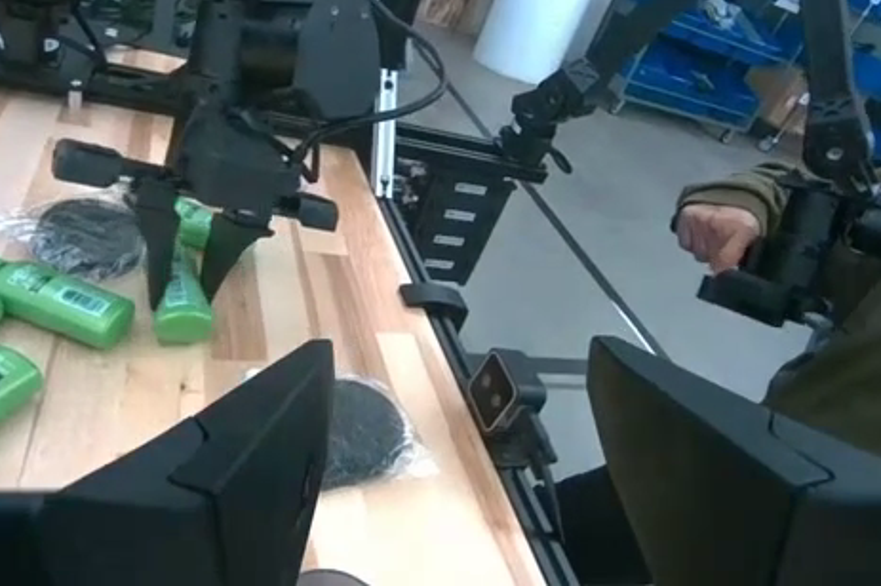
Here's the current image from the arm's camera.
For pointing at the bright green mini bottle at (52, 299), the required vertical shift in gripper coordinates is down.
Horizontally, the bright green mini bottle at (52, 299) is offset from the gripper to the left.
